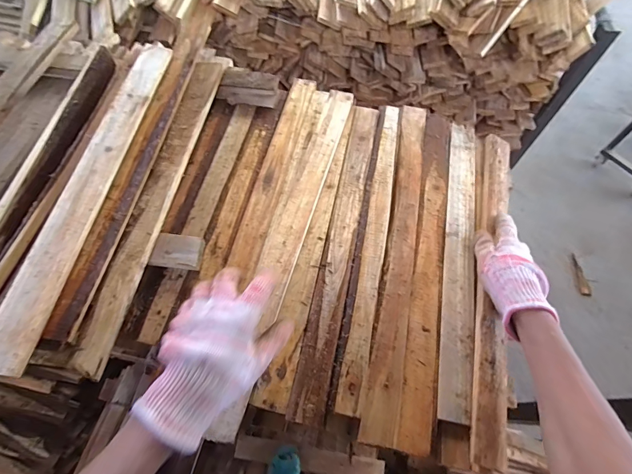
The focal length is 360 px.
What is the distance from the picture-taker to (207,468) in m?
1.20

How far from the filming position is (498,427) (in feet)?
1.25

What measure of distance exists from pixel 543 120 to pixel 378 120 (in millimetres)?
1130

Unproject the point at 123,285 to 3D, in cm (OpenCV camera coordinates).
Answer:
(-22.4, 5.6, 41.5)

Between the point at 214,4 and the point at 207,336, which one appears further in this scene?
the point at 214,4

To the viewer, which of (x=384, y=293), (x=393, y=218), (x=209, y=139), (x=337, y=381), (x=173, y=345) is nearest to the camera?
(x=173, y=345)

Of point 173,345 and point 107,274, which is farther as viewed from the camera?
point 107,274

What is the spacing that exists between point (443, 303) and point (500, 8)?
1.04 meters

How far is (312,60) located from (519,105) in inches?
32.68

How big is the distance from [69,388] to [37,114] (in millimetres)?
1454

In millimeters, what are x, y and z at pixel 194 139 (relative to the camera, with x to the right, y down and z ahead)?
(-179, -143, 525)

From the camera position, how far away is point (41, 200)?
42.1cm

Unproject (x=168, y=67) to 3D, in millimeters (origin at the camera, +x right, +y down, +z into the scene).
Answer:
(-232, -268, 562)

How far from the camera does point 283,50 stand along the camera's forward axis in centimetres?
130.1

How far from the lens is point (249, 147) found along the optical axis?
579mm

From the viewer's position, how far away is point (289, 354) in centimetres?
42.3

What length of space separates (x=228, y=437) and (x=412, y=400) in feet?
0.67

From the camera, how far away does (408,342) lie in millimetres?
434

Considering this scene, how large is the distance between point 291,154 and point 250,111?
4.68 inches

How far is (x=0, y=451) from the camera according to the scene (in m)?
1.53

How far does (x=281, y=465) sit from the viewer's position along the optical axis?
1.19 metres

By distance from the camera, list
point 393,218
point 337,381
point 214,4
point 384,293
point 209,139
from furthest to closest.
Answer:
point 214,4, point 209,139, point 393,218, point 384,293, point 337,381
